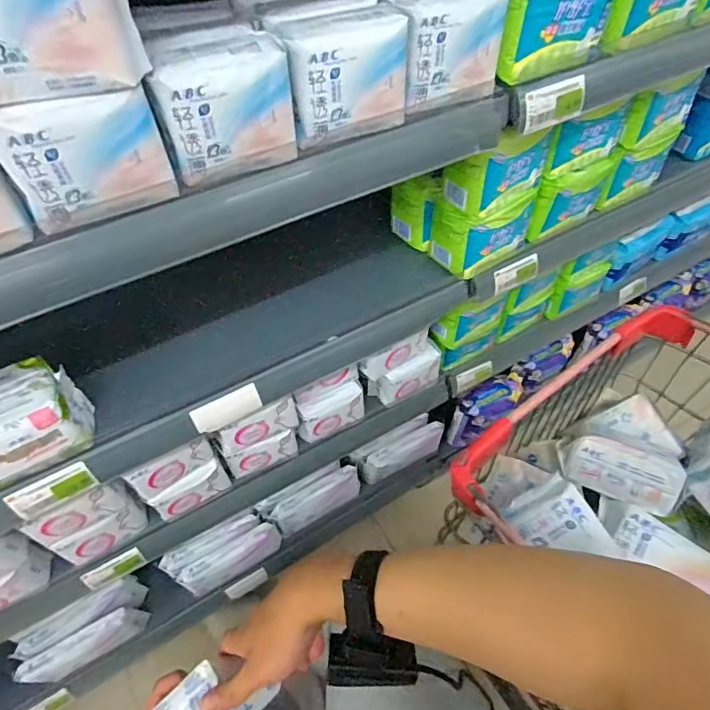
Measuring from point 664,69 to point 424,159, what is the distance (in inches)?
13.21

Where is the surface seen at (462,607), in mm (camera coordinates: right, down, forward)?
(72, 169, 324)

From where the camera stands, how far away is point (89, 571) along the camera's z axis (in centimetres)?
68.5

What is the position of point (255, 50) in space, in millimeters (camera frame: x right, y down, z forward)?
(-70, -213, 338)

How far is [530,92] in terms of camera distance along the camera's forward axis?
1.569 ft

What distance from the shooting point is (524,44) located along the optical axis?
0.452m

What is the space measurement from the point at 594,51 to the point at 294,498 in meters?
0.794

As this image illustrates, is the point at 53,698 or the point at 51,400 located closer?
the point at 51,400

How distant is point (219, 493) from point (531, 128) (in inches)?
24.94

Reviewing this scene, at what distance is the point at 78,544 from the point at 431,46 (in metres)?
0.709

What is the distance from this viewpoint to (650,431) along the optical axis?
555 millimetres

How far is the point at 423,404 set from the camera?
859mm

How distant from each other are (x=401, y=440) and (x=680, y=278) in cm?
77.4

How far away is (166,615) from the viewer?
0.871 metres

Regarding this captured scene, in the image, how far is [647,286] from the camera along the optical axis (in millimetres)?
1028

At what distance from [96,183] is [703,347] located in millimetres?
621

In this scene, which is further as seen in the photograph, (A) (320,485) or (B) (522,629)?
(A) (320,485)

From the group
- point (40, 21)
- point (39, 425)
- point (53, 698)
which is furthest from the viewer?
point (53, 698)

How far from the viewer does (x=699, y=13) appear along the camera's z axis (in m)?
0.531

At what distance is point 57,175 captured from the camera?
322 mm

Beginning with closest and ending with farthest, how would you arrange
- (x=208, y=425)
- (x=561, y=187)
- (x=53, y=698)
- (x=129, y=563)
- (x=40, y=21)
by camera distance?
(x=40, y=21)
(x=208, y=425)
(x=561, y=187)
(x=129, y=563)
(x=53, y=698)

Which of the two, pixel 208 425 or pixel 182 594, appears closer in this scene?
pixel 208 425

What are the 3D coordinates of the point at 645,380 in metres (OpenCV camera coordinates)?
(0.376, 0.032, 0.624)
